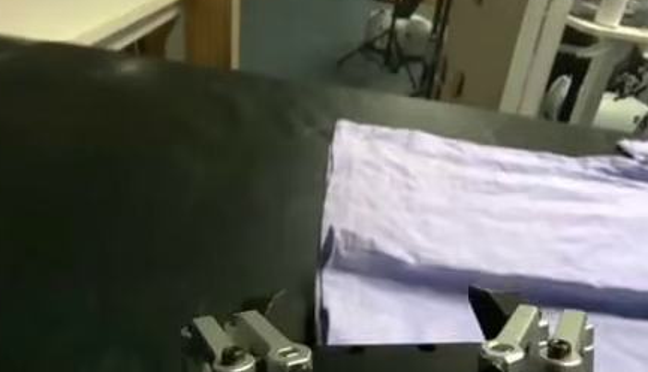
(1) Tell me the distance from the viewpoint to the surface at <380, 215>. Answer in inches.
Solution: Measured from the camera, the surface at <380, 215> is 13.8in away.
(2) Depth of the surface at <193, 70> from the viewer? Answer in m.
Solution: The depth of the surface at <193, 70> is 0.563m.
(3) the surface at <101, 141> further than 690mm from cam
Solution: no
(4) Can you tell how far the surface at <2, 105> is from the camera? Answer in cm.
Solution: The surface at <2, 105> has a depth from the camera of 43.8cm.
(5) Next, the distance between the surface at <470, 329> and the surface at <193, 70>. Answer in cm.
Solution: The straight-line distance between the surface at <470, 329> and the surface at <193, 70> is 42.8cm.
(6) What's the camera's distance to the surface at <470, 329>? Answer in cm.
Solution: Looking through the camera, the surface at <470, 329> is about 26.4cm away.
